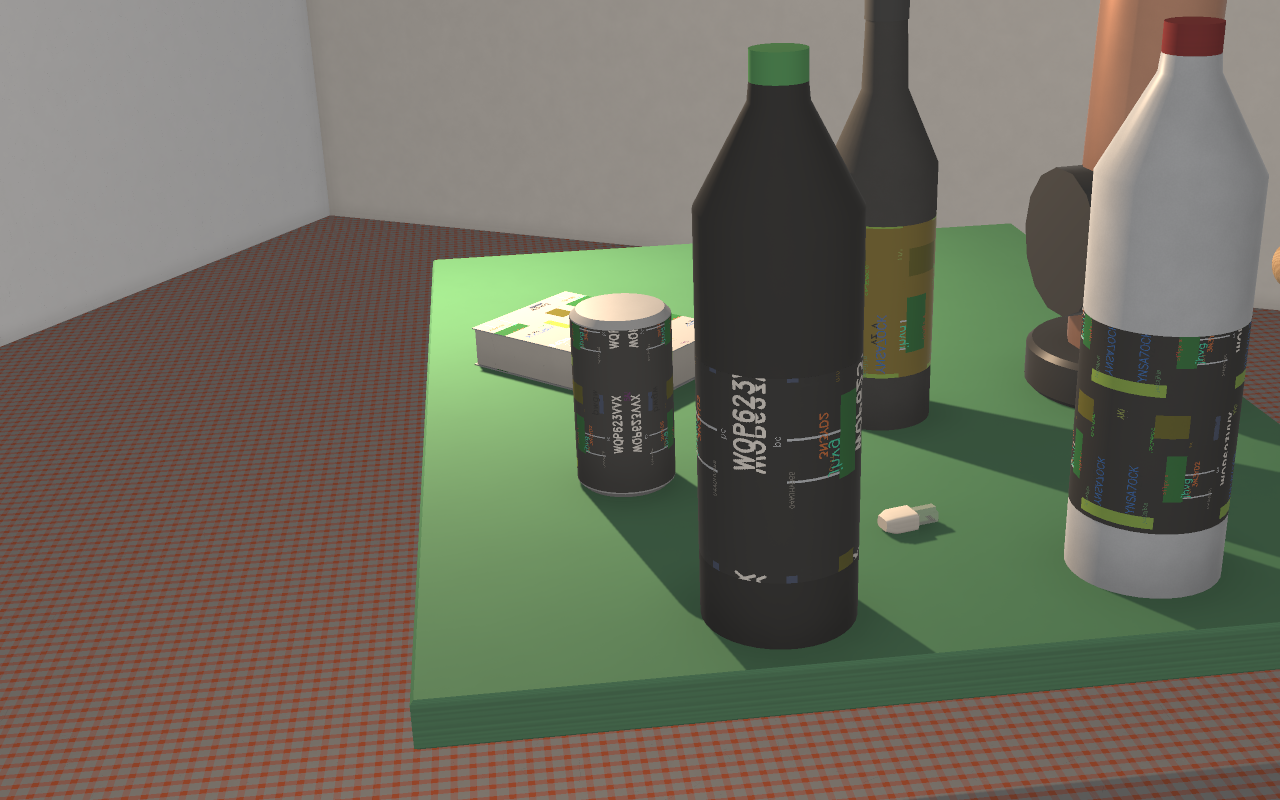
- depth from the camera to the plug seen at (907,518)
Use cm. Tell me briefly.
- It's roughly 92.8cm from the lens.
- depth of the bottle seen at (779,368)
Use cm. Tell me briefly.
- It's roughly 75.1cm from the lens.
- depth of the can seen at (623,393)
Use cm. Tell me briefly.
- It's roughly 96.3cm from the lens.
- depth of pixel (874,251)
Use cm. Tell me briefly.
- It's roughly 103.6cm from the lens.
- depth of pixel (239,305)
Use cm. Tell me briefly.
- It's roughly 444.7cm from the lens.
